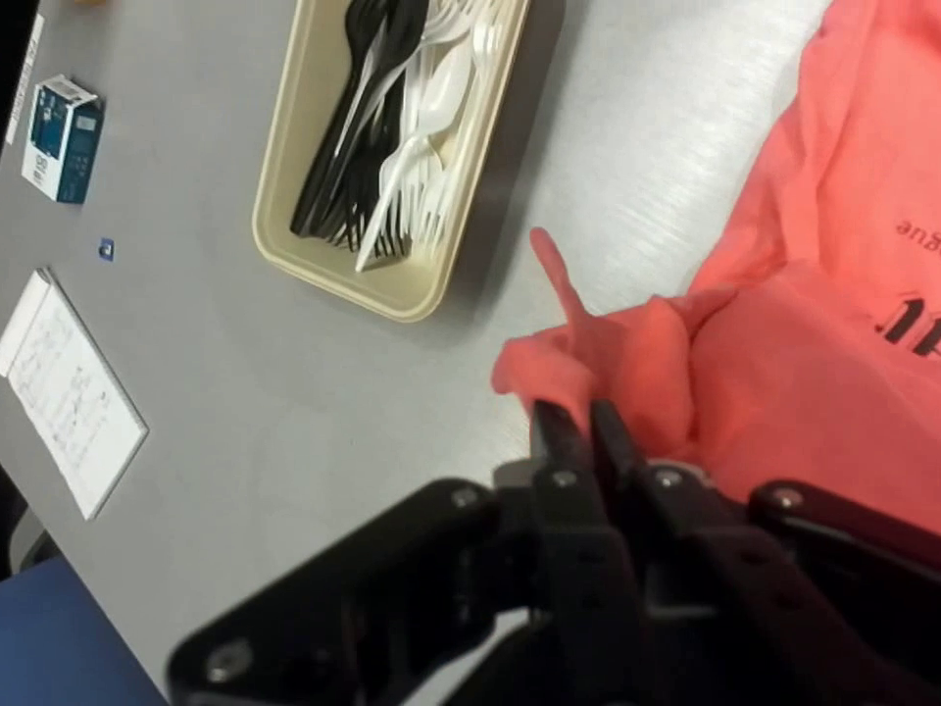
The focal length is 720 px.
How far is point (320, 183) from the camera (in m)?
0.464
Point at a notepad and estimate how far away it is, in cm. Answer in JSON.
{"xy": [73, 403], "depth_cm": 68.1}
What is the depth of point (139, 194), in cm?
60.5
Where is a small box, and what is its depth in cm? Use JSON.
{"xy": [62, 136], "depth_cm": 61.5}
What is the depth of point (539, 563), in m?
0.098
